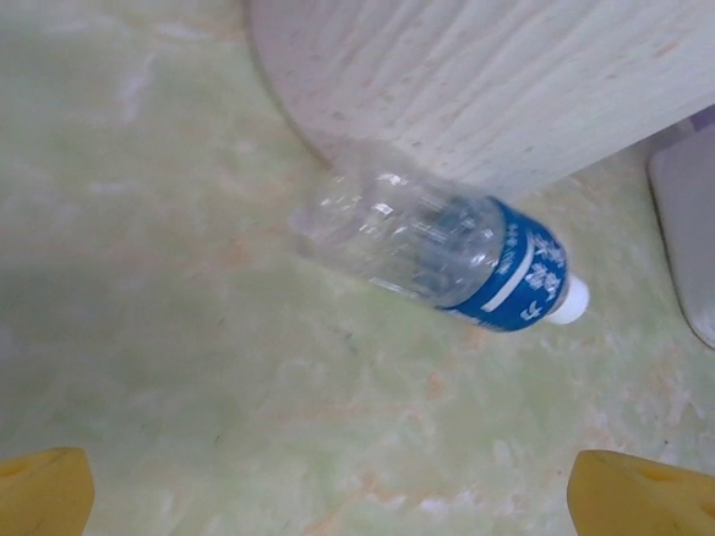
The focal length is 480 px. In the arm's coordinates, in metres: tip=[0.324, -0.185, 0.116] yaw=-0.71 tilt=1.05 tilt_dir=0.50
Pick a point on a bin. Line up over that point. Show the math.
Bin: at (482, 75)
Where the gripper would land: (183, 475)
Error right in the picture ≈ 0.070 m
Error up in the picture ≈ 0.146 m
Picture right, in the arm's axes = (cos(yaw), sin(yaw)) = (cos(-0.71), sin(-0.71)) = (0.758, -0.652)
Picture up, in the arm's axes = (-sin(yaw), cos(yaw)) = (0.652, 0.758)
Move = error right × picture right + error up × picture up = 0.070 × (0.758, -0.652) + 0.146 × (0.652, 0.758) = (0.148, 0.065) m
Target = tip + move = (0.324, -0.185) + (0.148, 0.065) = (0.472, -0.120) m
Distance to move = √(0.148² + 0.065²) = 0.162 m
Lined up before moving (within 0.02 m)? 0.162 ≥ 0.02, so no
